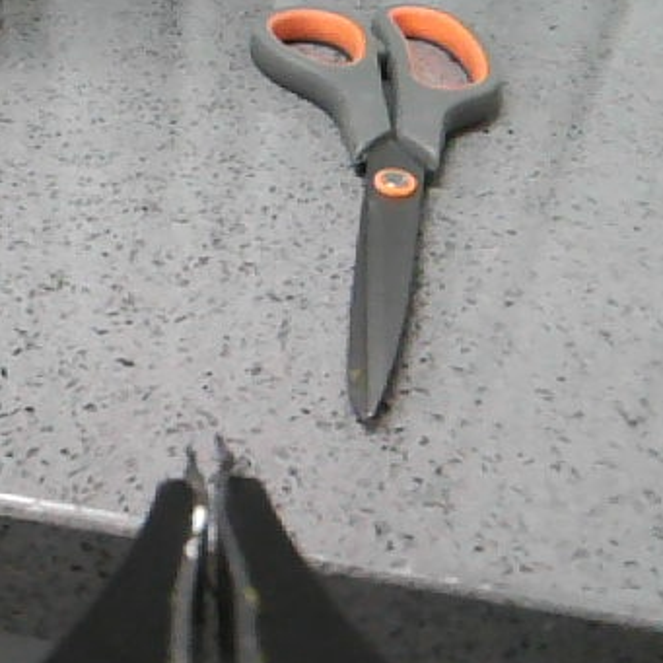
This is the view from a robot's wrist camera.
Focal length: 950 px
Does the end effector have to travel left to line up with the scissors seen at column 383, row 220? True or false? False
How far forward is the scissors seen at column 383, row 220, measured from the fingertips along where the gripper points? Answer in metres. 0.128 m
